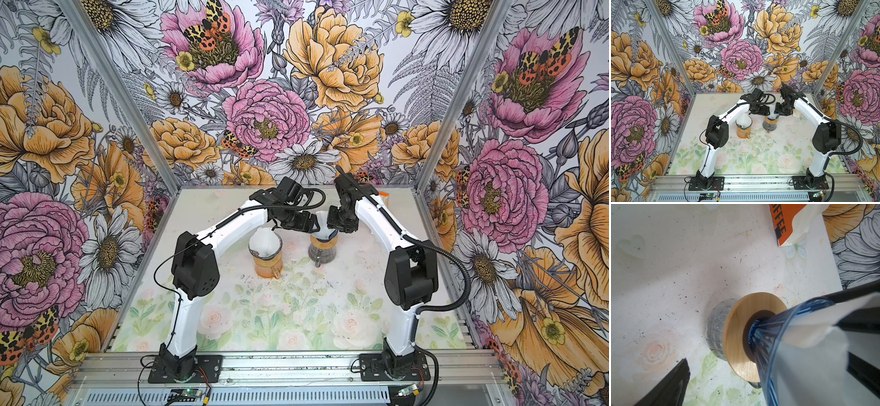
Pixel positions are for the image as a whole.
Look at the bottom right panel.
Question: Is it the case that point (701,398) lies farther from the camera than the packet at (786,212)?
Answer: No

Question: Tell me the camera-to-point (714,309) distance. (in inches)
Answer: Approximately 8.6 in

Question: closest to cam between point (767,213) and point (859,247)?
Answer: Point (767,213)

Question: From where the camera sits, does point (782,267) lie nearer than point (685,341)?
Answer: No

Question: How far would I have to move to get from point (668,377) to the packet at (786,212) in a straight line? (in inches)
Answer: Approximately 12.7 in

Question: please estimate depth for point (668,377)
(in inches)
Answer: Approximately 2.7 in

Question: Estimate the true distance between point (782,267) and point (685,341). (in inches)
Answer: Approximately 11.0 in

